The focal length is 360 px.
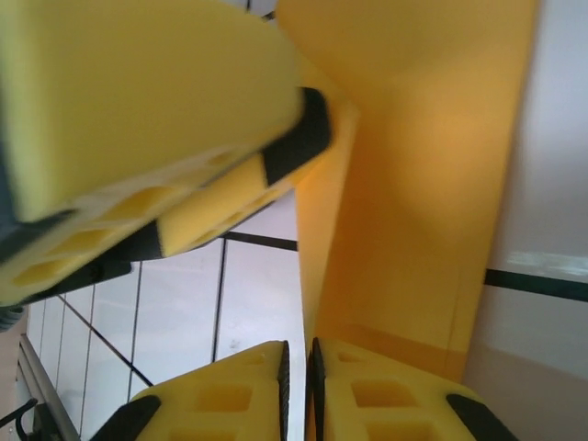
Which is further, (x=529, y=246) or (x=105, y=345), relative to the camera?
(x=105, y=345)

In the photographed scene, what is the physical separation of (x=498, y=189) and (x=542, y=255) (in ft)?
0.060

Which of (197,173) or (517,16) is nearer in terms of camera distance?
(197,173)

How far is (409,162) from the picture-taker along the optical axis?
0.344 ft

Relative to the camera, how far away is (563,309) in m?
0.079

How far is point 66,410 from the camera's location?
36.0 centimetres

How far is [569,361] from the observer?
3.04 inches

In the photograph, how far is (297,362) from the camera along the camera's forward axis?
0.444 feet

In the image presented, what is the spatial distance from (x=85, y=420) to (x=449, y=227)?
1.172 feet

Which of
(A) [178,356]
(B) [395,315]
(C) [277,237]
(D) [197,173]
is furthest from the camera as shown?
(A) [178,356]

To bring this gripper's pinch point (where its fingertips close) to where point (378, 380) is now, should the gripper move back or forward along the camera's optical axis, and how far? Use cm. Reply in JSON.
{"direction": "back", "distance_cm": 2.4}

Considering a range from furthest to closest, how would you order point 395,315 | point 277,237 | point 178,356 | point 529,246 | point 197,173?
1. point 178,356
2. point 277,237
3. point 395,315
4. point 529,246
5. point 197,173

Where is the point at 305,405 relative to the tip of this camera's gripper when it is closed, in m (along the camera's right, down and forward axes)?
(0.002, 0.028, 0.031)

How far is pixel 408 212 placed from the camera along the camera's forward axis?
4.09 inches

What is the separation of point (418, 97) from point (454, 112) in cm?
1.2

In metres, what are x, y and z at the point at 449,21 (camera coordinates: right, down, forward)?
(0.044, -0.057, 0.100)

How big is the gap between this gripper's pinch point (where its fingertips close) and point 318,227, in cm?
4.8

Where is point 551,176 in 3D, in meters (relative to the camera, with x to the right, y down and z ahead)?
(0.059, -0.011, 0.082)

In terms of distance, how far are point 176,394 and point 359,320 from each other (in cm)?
6.4

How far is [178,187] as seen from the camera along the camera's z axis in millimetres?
60

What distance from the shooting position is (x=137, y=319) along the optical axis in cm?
24.7

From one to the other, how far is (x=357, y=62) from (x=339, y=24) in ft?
0.067

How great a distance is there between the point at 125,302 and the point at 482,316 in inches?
9.69

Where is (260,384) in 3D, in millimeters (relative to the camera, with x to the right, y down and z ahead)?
(-6, 30, 67)

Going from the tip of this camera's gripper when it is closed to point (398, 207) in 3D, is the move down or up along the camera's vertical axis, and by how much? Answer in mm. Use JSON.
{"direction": "up", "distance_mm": 39}

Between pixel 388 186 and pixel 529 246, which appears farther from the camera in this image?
pixel 388 186

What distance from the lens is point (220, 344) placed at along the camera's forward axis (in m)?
0.172
